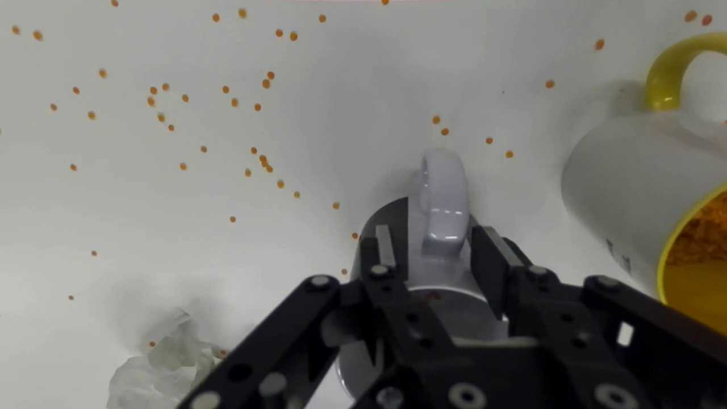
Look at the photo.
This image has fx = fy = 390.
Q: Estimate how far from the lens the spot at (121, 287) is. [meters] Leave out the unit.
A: 0.302
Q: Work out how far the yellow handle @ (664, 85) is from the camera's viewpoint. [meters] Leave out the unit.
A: 0.192
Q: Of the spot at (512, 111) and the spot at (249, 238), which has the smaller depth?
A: spot at (512, 111)
